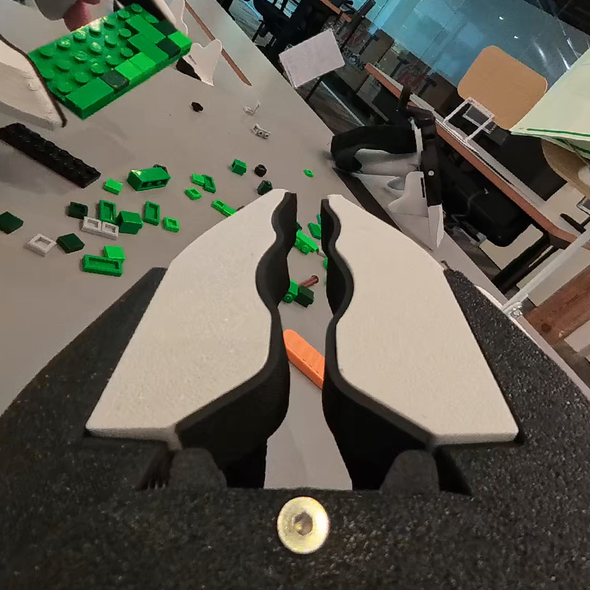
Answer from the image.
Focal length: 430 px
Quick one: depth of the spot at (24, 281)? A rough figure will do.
17 centimeters
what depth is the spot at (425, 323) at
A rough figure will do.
8 centimeters
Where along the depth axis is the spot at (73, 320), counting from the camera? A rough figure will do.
17 centimeters
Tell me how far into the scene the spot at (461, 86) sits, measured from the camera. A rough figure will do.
177 centimeters
